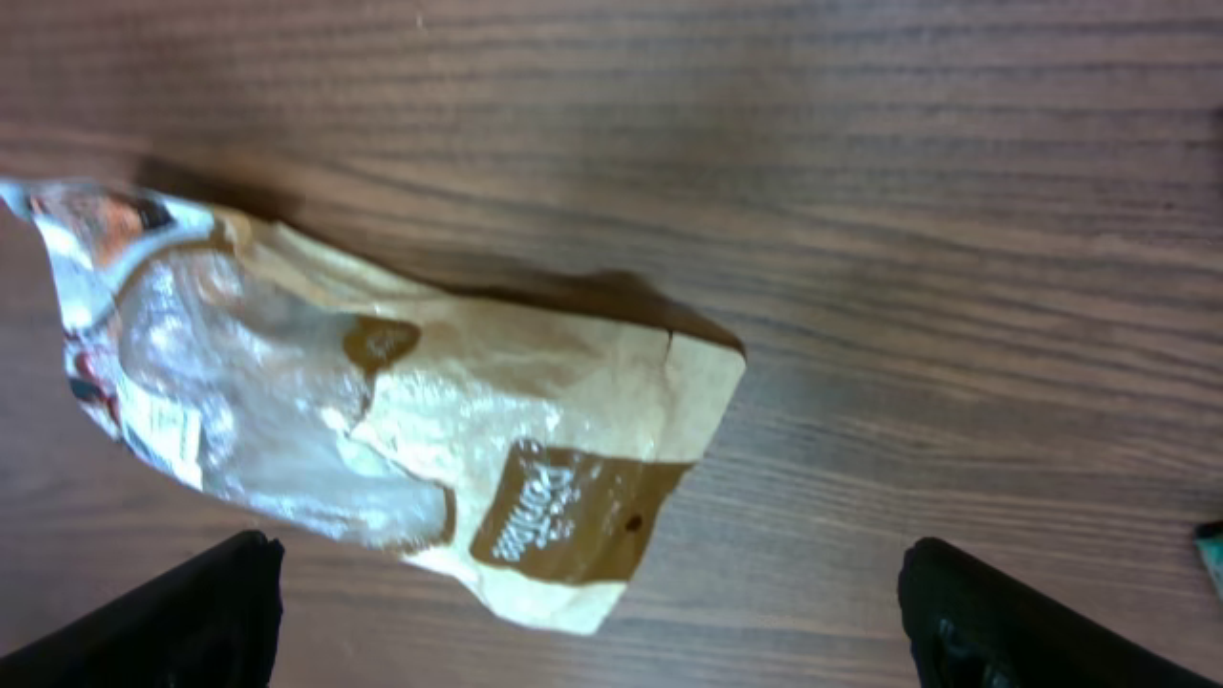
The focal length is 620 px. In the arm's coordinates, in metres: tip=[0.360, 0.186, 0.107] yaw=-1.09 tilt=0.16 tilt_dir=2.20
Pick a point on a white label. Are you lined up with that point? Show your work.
White label: pixel (159, 421)
Spot straight below the gripper: (664, 296)
Error right in the image ≈ -0.168 m
Error up in the image ≈ -0.042 m
Image right, in the arm's axes = (cos(yaw), sin(yaw)) = (cos(-1.09), sin(-1.09)) = (0.462, -0.887)
Image up, in the arm's axes = (-sin(yaw), cos(yaw)) = (0.887, 0.462)
Move = error right × image right + error up × image up = -0.168 × (0.462, -0.887) + (-0.042) × (0.887, 0.462) = (-0.115, 0.130) m
Target = tip + move = (0.360, 0.186) + (-0.115, 0.130) = (0.245, 0.316) m
Distance to move = √((-0.115)² + 0.130²) = 0.174 m
Lined up (within 0.02 m)? 0.174 ≥ 0.02, so no
